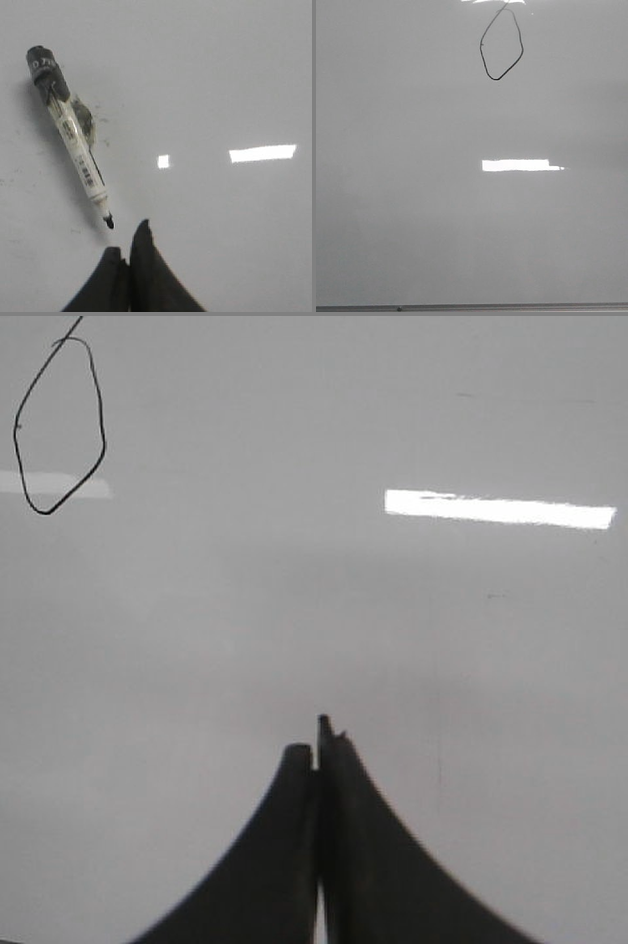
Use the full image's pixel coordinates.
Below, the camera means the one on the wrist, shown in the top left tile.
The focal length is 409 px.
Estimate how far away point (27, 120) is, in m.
0.315
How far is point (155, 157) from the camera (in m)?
0.316
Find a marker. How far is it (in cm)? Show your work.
Position in the image: (69, 136)
Edge pixels: (37, 46), (107, 193)
Apparent span = √((107 − 37)² + (193 − 46)²) = 163 px
True span ≈ 11.4 cm
Depth = focal length × true span ÷ apparent span = 409 × 11.4 ÷ 163 = 28.6 cm
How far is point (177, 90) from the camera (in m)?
0.316
